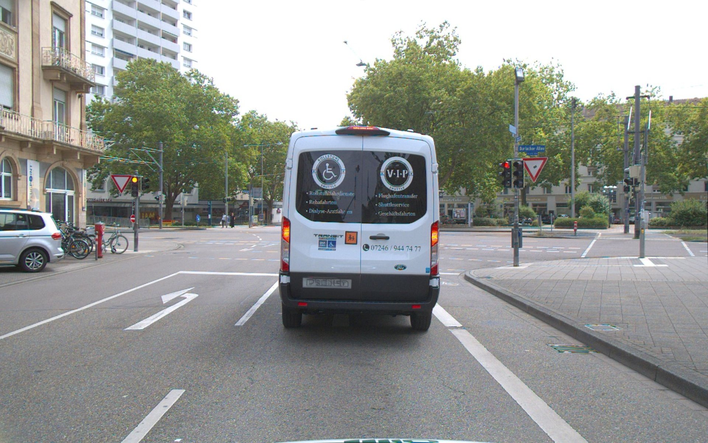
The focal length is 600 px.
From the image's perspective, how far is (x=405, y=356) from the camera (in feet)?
21.6

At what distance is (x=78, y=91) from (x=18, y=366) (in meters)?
29.3

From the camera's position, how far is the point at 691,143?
76937 mm

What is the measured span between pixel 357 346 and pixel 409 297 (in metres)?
0.82

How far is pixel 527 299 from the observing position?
10374 millimetres

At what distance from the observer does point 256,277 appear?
14998 mm

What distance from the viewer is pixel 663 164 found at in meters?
77.0

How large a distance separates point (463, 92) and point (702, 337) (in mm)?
52440

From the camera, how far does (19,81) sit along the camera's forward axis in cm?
2679

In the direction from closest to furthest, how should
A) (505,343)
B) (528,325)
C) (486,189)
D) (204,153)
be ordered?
1. (505,343)
2. (528,325)
3. (486,189)
4. (204,153)

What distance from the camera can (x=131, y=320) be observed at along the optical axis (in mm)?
8839

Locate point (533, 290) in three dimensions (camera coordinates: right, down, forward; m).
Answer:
(3.35, 1.33, 11.49)

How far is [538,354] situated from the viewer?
670 centimetres

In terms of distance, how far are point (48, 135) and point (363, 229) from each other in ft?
84.6

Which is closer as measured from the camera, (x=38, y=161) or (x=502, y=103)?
(x=38, y=161)

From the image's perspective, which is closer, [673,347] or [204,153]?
[673,347]

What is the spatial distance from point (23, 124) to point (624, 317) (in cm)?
2726

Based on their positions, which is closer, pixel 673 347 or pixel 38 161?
pixel 673 347

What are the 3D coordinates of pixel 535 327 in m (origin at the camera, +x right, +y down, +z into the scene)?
(2.48, 1.47, 8.38)

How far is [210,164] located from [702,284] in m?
72.3

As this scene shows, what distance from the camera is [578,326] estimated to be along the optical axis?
7.95m

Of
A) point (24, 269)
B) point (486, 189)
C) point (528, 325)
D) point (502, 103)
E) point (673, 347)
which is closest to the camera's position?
point (673, 347)

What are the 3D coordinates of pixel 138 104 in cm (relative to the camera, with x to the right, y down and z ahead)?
(-2791, -1364, 7512)
